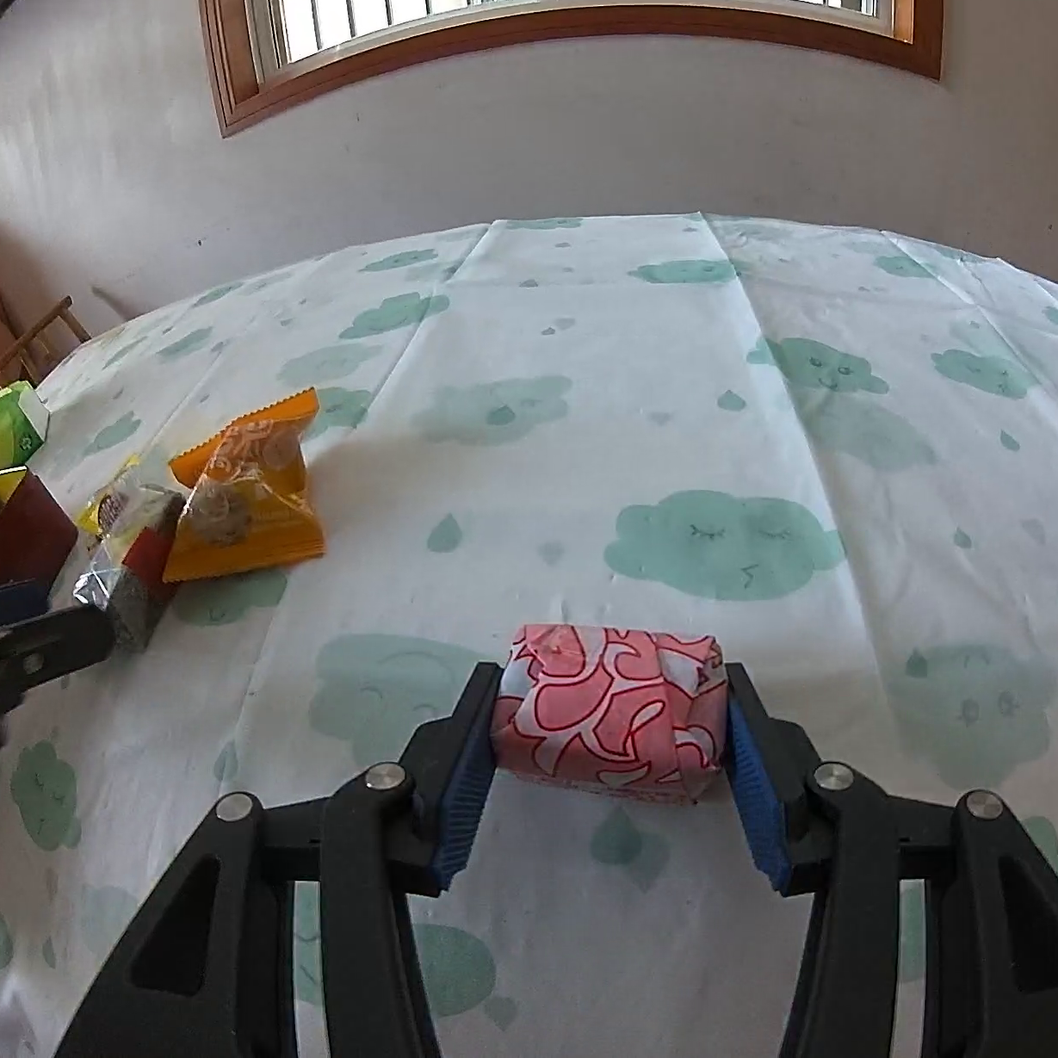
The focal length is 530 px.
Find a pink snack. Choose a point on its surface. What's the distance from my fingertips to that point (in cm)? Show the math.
Where the fingertips would meet: at (611, 679), depth ≈ 12.9 cm
Pink snack: at (609, 706), depth ≈ 9.8 cm
Ahead = object depth - fingertip depth = 9.8 - 12.9 = -3.1 cm
Right of the fingertips ≈ -0.1 cm
Down from the fingertips ≈ -0.3 cm
Distance = √(ahead² + right² + down²) = √((-3.1)² + (-0.1)² + (-0.3)²) = 3.1 cm
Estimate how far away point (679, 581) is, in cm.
14.9
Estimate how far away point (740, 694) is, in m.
0.102
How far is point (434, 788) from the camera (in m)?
0.074
